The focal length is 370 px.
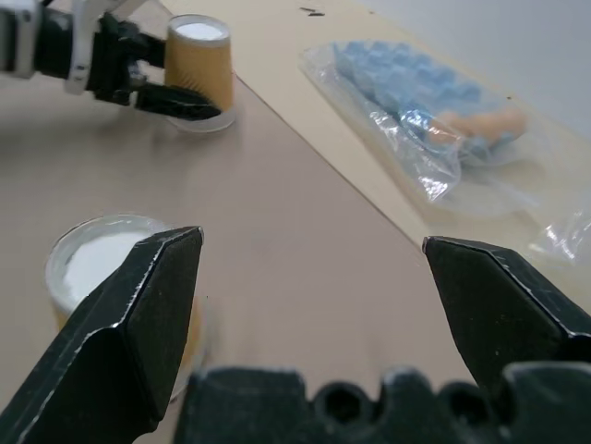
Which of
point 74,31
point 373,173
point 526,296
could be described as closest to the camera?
point 526,296

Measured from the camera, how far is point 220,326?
220mm

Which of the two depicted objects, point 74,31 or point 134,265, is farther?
point 74,31

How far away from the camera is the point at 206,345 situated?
0.211 meters

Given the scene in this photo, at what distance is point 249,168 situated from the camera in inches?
13.02

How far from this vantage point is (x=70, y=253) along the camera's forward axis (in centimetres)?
15.0

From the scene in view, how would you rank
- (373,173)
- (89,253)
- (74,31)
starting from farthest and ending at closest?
(373,173) > (74,31) > (89,253)

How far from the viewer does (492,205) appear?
0.342 m

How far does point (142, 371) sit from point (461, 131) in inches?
15.26

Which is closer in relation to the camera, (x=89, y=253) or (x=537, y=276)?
(x=537, y=276)

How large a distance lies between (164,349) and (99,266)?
9.5 cm

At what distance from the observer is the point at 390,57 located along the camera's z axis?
0.490m

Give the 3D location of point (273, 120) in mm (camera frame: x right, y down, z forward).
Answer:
(-18, -108, 392)

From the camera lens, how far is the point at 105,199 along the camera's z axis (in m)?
0.273

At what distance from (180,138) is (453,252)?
0.993 feet

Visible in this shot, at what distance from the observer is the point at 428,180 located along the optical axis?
0.339m

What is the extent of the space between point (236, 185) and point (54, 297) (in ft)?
0.623

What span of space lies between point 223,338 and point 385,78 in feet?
1.201

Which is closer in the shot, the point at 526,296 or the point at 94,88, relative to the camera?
the point at 526,296

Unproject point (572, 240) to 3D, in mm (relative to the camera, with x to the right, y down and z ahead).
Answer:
(250, 17, 320)

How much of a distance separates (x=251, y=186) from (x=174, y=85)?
116 millimetres

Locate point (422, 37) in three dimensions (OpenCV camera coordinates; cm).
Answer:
(22.1, -30.9, 60.8)

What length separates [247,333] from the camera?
0.221 m
